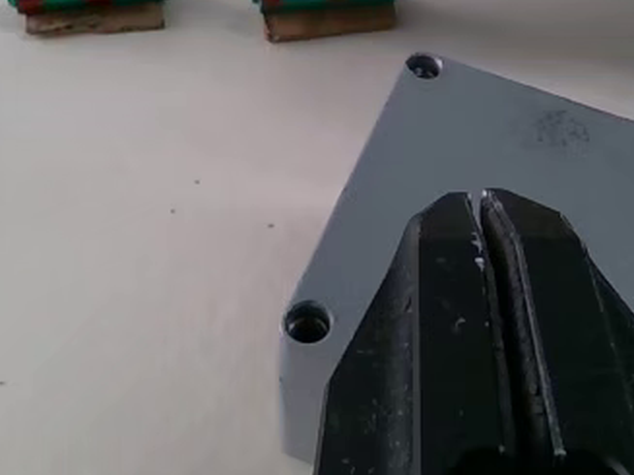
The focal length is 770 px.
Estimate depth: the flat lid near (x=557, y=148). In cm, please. 15.8cm.
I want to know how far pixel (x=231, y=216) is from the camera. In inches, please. 8.3in.
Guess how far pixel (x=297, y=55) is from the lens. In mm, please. 242mm.
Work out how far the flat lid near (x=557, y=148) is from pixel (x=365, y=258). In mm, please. 51mm.
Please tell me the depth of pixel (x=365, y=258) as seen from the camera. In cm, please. 14.1cm.
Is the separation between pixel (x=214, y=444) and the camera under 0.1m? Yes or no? No.
